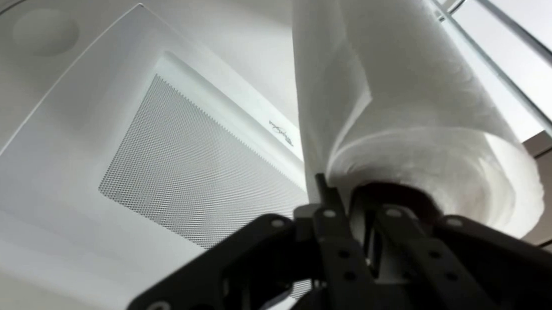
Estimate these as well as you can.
### I want to know how far the surface at (145, 146) is from the camera. Use centimeters.
The camera is 24.7 cm from the surface at (145, 146).

### Looking at this photo, would you say the surface at (91, 14) is nearer to the camera than the surface at (275, 190)? (yes/no)
yes

### Which is the more faraway one, the surface at (93, 46) or the surface at (3, 23)?
The surface at (93, 46) is more distant.

### Tell me the distance between the surface at (93, 46) and the surface at (91, 14). Use centimeters.
Approximately 3.7 cm.

### What distance separates the surface at (455, 187) from the camera? Use centimeters.
Maybe 15.3 cm.

### For this image, determine the depth of the surface at (510, 146). Use centimeters.
Somewhere near 13.5 cm.

### The surface at (510, 146) is how far from the surface at (275, 190)? Use centimeters.
Somewhere around 25.3 cm.

